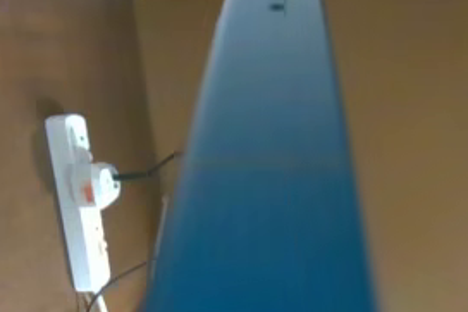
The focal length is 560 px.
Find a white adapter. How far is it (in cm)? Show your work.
Location: (86, 187)
Endpoints: (75, 114), (103, 284)
Span in pixels = sqrt((103 - 75)^2 + (284 - 114)^2) = 172 px
Physical span: about 20.5 cm
Distance = focal length * physical span / span in pixels = 560 * 20.5 / 172 = 66.7 cm
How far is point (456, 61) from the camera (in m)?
0.94
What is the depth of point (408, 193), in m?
1.00
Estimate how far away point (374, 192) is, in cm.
100.0
